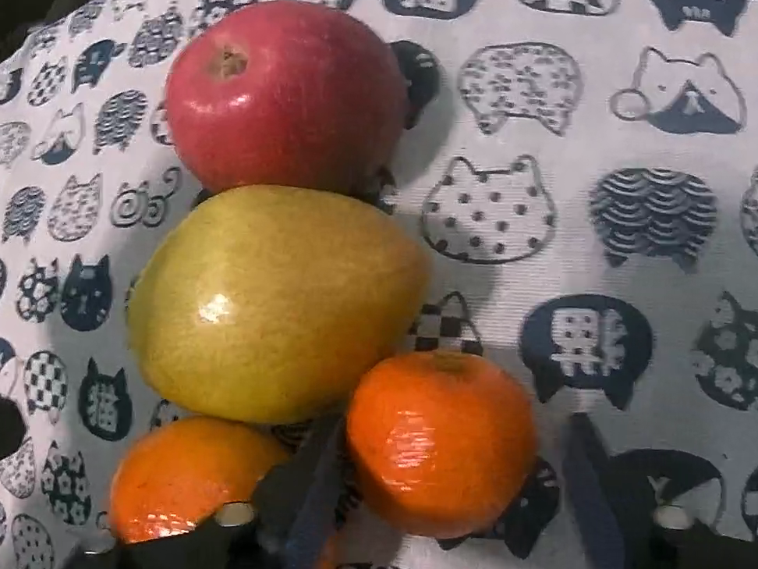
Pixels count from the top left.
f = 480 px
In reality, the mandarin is 41 millimetres wide.
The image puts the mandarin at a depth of 97 millimetres.
